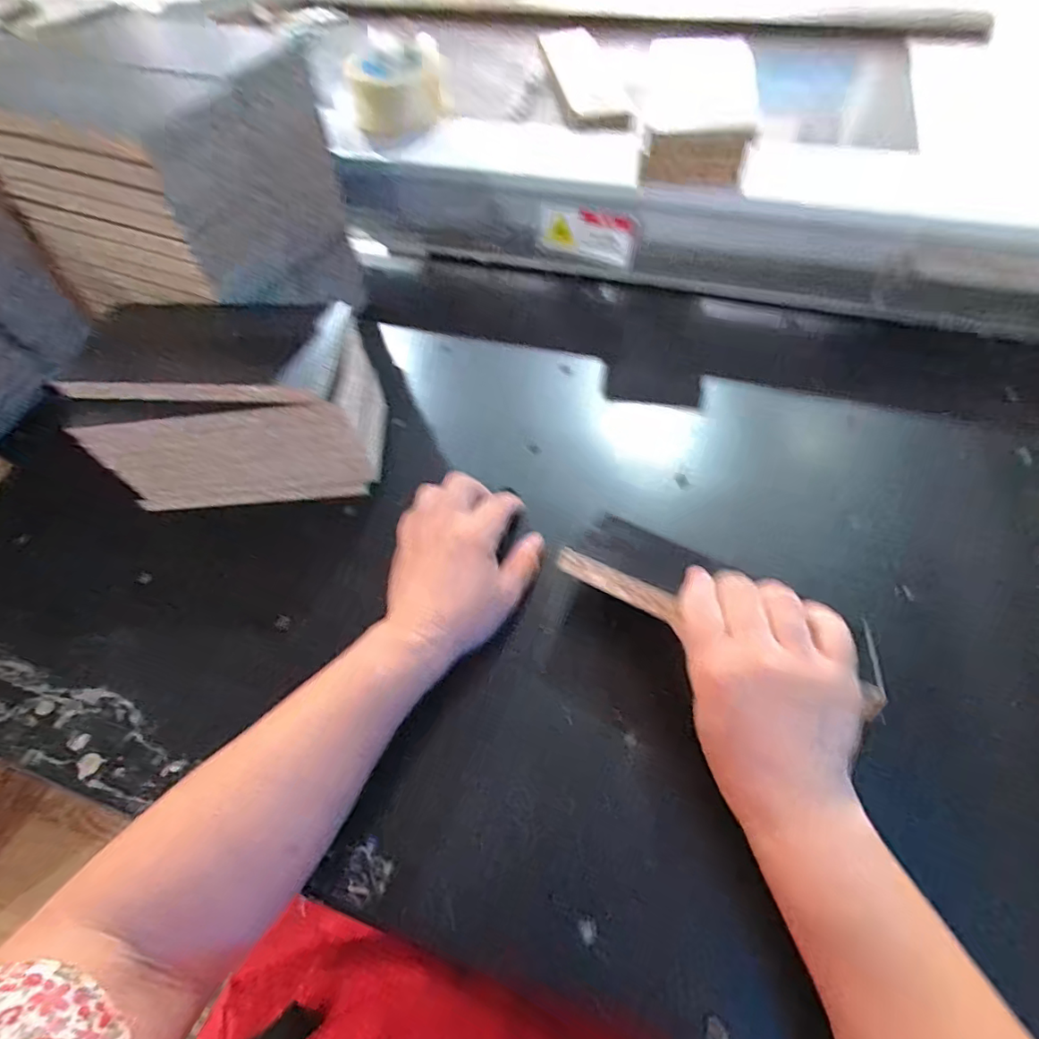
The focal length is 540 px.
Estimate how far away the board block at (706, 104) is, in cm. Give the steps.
Opposite edges: (698, 37), (698, 187)
Physical size ~ 14.5 cm
Apparent size = 187 - 37 = 150 px
Distance = focal length * physical size / apparent size = 540 * 14.5 / 150 = 52.2 cm
